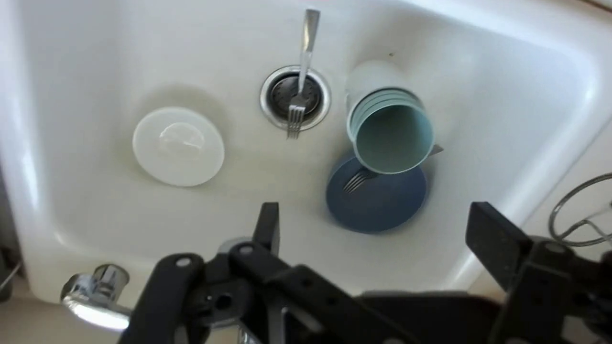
Question: Please tell me the depth of the point at (x=309, y=41) as seen from the camera. I need it in cm.
Answer: around 50.9 cm

Question: what is the distance from camera to the point at (x=457, y=212) minus the distance to the point at (x=57, y=109)
I need it in cm.
Answer: around 13.4 cm

Question: Who's closer to the camera, the point at (x=404, y=261) or the point at (x=277, y=274)?
Answer: the point at (x=277, y=274)

Question: How far away does the point at (x=193, y=304) sit from the point where this was shot, in cm?
Answer: around 9.8 cm

Question: Work out how far the point at (x=169, y=259) is from the camera's viewpoint. I need it in cm.
Answer: around 10.8 cm

Question: how far apart the point at (x=277, y=274) and the point at (x=169, y=259)
I need it in cm.
Answer: around 3.6 cm

